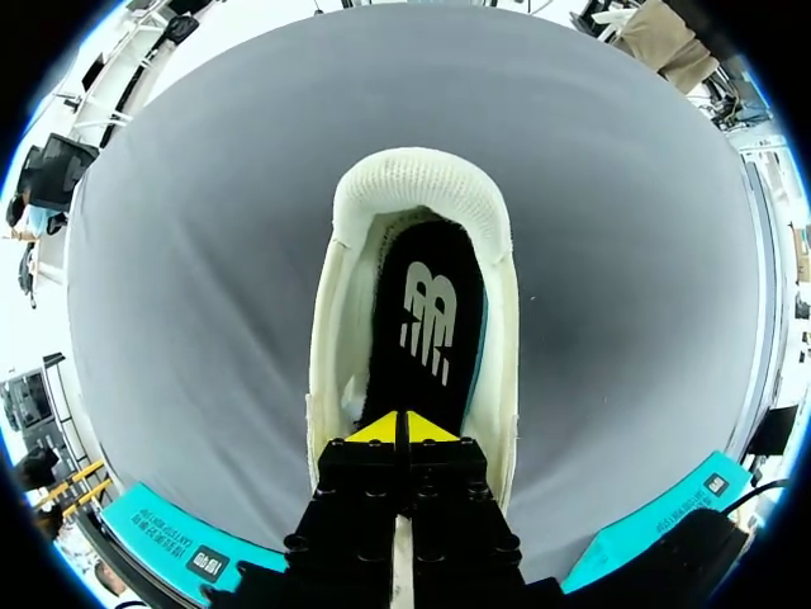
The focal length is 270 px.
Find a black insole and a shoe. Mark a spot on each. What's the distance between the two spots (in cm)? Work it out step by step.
Black insole: pixel (428, 301), depth ≈ 12.3 cm
Shoe: pixel (415, 324), depth ≈ 12.6 cm
Difference in the image plane ≈ 1.2 cm
Depth difference = 12.6 - 12.3 = 0.3 cm
Total distance = √(difference in the image plane² + depth difference²) = √(1.2² + 0.3²) = 1.2 cm
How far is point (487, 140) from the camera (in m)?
0.159
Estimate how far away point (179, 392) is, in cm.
19.1
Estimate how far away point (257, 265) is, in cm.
17.5
